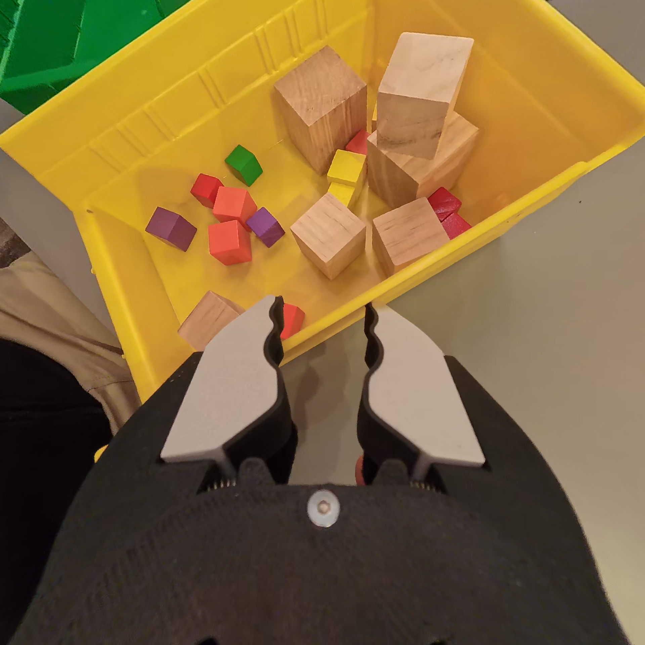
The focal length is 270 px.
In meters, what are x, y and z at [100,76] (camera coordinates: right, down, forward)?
(-0.135, -0.149, 0.164)

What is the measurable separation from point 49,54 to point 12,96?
8.7 centimetres

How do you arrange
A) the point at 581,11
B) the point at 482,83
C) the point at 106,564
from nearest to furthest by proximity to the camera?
the point at 106,564 → the point at 482,83 → the point at 581,11

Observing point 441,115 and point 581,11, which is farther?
point 581,11

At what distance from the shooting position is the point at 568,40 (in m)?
0.12

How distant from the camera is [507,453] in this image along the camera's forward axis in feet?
0.21

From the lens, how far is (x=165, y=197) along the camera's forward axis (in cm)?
24.0

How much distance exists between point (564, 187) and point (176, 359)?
252 millimetres

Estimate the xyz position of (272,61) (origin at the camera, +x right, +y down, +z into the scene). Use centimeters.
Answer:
(-3.7, -19.1, 19.8)

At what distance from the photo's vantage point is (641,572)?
161mm

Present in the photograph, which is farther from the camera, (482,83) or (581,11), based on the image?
(581,11)

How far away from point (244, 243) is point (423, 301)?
0.495ft

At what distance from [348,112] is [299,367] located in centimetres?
19.5

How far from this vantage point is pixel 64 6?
1.054 feet

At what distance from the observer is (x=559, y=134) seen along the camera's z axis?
14.0 centimetres

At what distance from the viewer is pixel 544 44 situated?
0.13m

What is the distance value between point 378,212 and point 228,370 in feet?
0.62

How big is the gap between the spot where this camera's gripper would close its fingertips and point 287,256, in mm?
102

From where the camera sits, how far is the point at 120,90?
6.80 inches

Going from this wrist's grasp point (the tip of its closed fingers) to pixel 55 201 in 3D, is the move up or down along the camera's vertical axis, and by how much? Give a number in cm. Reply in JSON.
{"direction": "up", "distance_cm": 12.1}

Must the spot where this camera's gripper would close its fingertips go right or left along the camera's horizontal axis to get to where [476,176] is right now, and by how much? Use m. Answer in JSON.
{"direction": "right", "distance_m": 0.111}

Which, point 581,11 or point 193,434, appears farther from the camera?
point 581,11

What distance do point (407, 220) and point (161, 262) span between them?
0.22 metres

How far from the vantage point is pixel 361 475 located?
0.646 ft

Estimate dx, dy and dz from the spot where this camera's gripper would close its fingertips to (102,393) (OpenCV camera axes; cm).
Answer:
(-22.3, 8.2, 13.0)

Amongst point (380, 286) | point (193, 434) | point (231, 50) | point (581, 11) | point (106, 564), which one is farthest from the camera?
point (581, 11)

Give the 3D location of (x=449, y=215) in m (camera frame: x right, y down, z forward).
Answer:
(0.092, -0.077, 0.194)
